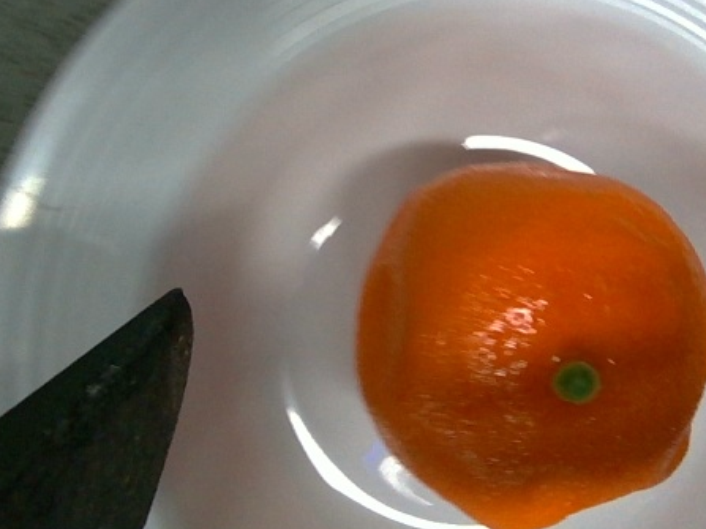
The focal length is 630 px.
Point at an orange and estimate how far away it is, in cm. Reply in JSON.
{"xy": [540, 310], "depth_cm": 10.8}
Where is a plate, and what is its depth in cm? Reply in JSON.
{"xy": [403, 18], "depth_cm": 13.9}
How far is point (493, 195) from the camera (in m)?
0.121
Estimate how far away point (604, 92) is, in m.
0.153
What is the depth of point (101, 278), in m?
0.126
